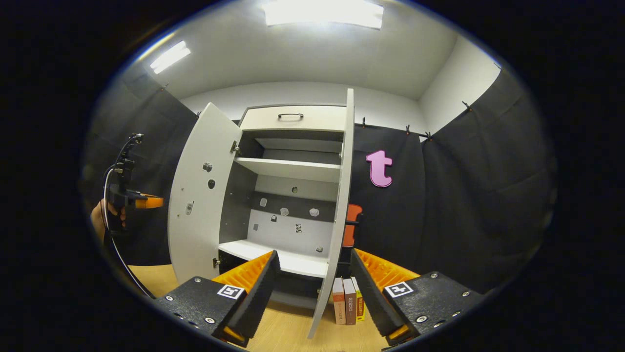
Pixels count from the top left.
Prompt: For this photo, is pixel 435,235 or pixel 439,153 closer to the camera?
Response: pixel 435,235

Prompt: Is it the case that pixel 427,137 is closer to the camera than pixel 243,94?
Response: yep

Prompt: Tell me the distance between the camera and pixel 375,66. (Unit: centimetres) Roughly is fine. Digits only.
Response: 147

